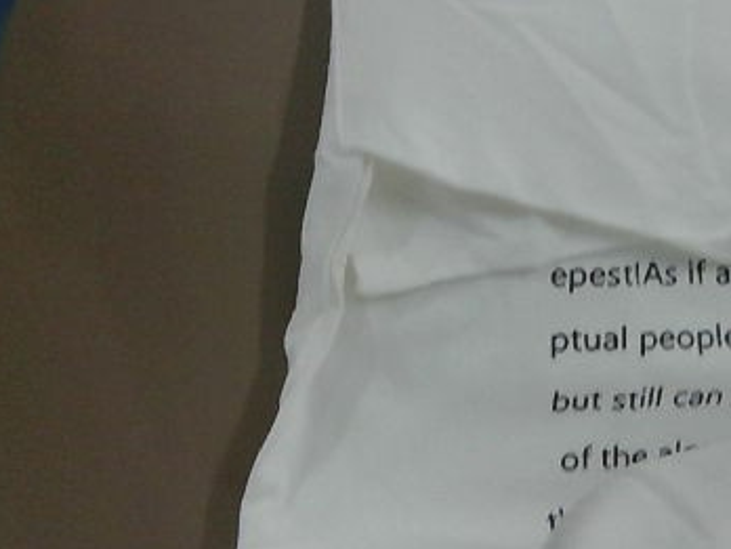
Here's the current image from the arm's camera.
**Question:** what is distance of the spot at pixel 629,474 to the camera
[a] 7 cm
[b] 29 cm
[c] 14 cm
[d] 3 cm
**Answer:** b

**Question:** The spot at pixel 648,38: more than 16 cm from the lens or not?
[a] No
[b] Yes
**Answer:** b

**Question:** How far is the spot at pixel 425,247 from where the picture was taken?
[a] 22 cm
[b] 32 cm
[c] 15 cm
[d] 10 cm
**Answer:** b

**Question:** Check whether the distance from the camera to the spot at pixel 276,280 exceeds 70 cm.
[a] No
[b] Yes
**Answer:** a

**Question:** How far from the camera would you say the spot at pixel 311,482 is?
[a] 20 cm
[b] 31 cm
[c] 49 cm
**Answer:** b

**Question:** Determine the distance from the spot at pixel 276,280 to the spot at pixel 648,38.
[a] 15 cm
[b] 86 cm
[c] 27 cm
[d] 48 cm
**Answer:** a

